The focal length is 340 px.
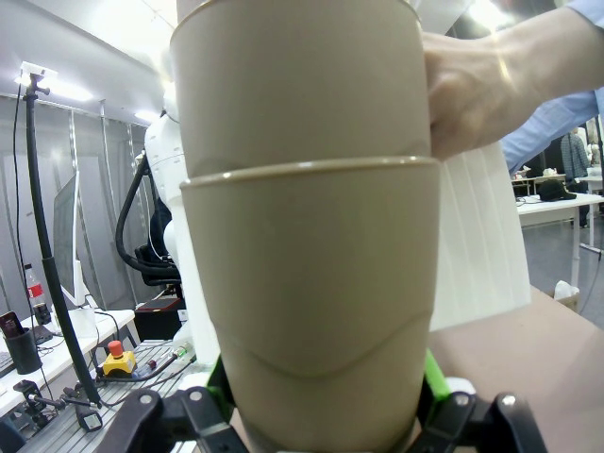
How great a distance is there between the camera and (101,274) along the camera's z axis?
3.95 meters

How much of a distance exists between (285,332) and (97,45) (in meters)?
3.48

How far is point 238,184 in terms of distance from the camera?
6.8cm

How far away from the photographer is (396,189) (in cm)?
6.7

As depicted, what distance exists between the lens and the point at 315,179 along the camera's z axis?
0.208ft

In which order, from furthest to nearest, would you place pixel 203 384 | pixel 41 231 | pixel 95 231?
pixel 95 231 > pixel 41 231 > pixel 203 384

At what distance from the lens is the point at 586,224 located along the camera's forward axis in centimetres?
375.7

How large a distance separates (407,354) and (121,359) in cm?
93.9

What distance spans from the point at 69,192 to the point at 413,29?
1.11 meters

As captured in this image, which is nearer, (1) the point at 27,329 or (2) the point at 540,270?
(1) the point at 27,329

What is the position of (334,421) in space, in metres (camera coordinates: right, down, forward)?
(0.009, 0.049, 0.081)

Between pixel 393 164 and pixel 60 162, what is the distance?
4.47 m

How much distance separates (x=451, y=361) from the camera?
435 mm

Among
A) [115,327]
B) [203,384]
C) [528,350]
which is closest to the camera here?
[203,384]

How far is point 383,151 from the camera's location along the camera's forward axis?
0.07 m

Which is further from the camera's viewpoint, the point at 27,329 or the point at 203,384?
the point at 27,329

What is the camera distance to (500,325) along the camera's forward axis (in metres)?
0.50

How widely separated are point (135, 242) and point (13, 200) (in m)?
2.35

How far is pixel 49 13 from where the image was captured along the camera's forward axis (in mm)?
1560

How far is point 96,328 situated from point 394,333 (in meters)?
1.05

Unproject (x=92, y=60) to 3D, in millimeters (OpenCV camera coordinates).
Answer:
(-2091, -1790, 2608)

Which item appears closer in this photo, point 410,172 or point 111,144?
point 410,172

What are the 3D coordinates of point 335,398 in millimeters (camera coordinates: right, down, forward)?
(9, 41, 79)
